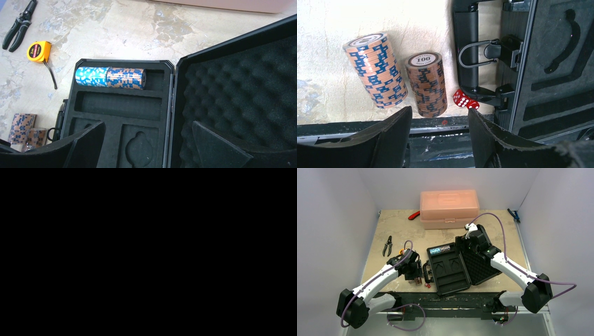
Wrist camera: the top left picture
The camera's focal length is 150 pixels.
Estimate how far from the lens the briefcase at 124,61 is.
It's roughly 29.7cm from the lens.
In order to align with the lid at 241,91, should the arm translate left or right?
The lid at 241,91? right.
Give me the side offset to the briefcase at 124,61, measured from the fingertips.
4.8cm to the left.
